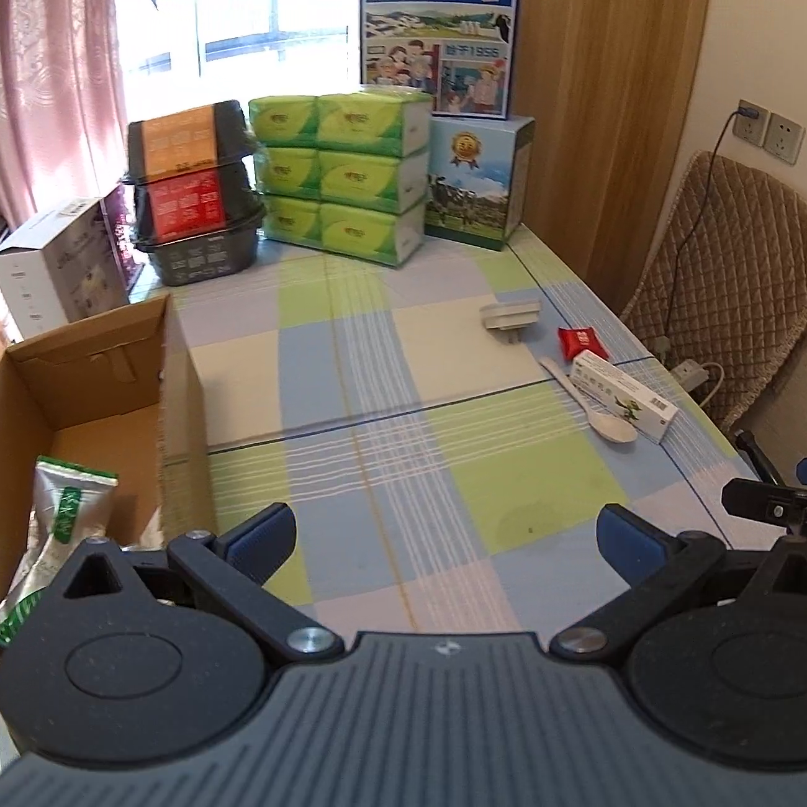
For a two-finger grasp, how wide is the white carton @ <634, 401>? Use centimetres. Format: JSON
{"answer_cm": 4.3}
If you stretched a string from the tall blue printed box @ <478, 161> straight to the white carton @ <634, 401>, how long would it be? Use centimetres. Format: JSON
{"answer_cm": 41.5}
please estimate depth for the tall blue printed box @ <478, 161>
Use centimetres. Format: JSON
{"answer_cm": 61.9}
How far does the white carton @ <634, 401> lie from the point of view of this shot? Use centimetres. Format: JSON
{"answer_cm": 45.4}
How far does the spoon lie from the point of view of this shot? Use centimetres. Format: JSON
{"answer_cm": 45.0}
